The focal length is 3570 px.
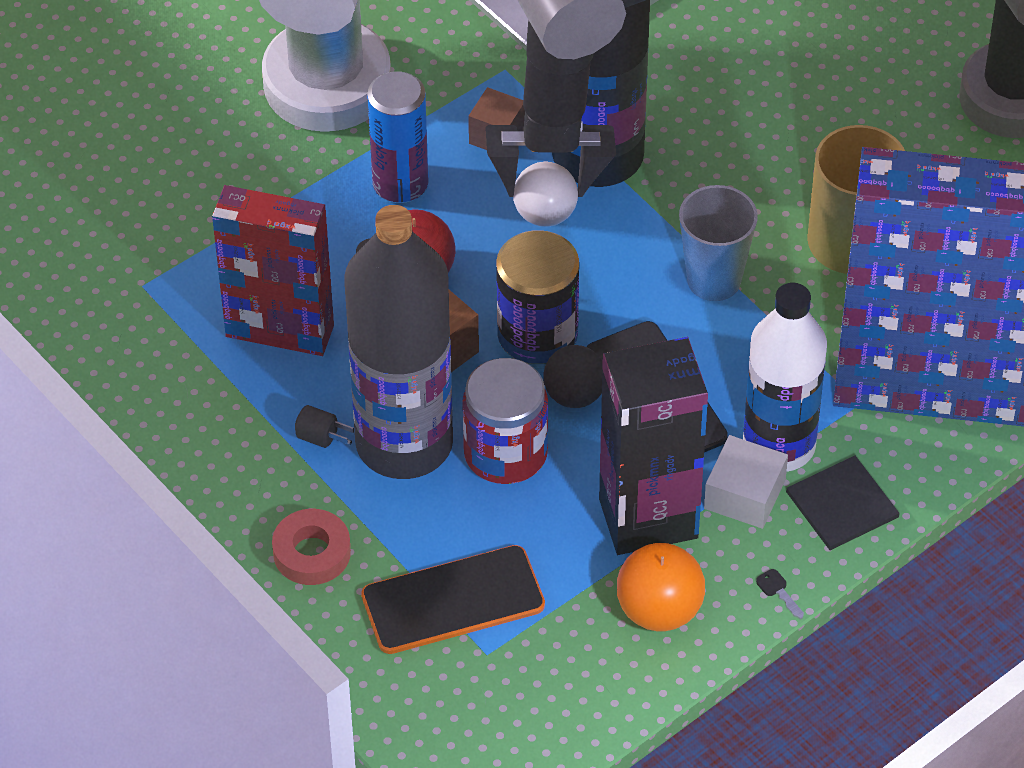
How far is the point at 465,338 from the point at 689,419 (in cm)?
31.4

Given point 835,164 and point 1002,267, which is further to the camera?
point 835,164

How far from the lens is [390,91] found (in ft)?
10.725

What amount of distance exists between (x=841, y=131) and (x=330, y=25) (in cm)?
48.2

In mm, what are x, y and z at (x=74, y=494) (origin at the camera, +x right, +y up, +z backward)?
(-341, -86, -2783)

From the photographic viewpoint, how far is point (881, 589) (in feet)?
12.919

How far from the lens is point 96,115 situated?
3.431 meters

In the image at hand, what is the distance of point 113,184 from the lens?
11.087ft

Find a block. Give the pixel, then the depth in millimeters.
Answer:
[745,481], 3122 millimeters

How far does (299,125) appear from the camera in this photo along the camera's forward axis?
3.414 metres

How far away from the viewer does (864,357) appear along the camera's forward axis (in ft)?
10.349

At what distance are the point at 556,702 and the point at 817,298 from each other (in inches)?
19.68

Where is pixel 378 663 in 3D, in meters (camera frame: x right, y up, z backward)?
(-0.114, -0.240, -3.057)

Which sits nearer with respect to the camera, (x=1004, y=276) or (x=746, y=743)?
(x=1004, y=276)

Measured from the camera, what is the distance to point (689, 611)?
9.967ft

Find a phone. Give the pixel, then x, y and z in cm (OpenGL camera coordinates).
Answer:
[452, 599], at (-5.1, -18.6, -308.6)

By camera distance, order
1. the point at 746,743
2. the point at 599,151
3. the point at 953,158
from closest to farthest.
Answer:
the point at 953,158
the point at 599,151
the point at 746,743

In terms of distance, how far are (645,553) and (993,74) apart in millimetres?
652

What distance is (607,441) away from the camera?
10.012 feet
